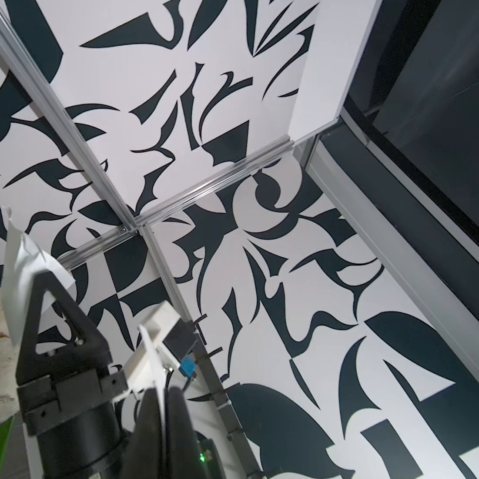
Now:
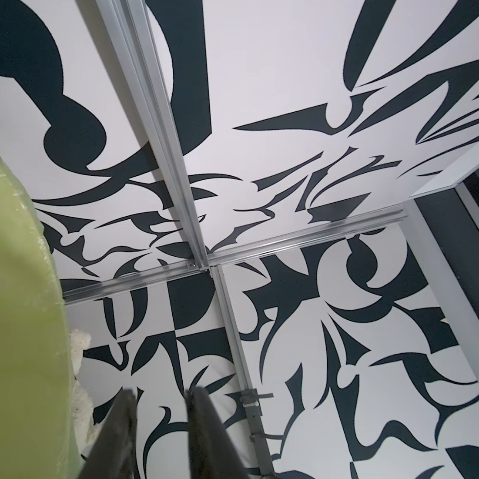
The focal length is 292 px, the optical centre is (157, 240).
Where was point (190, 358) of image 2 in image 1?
[134, 313]
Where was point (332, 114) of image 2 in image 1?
[159, 25]
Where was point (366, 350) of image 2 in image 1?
[284, 260]
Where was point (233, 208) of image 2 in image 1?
[129, 148]
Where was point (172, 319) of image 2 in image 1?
[113, 284]
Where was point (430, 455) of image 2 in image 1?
[353, 331]
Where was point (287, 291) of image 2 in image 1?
[210, 231]
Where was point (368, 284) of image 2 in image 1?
[275, 206]
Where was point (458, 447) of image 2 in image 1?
[374, 317]
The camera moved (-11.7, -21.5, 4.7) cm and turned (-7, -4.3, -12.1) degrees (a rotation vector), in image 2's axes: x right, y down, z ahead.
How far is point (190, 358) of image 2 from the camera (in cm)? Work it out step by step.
Match in image 1: (134, 313)
Lens distortion: small, but non-square pixels can throw off triangulation
Estimated depth ~ 77.7 cm
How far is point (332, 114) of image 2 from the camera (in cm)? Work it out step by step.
Match in image 1: (159, 25)
Lens distortion: small, but non-square pixels can throw off triangulation
Estimated depth ~ 37.9 cm
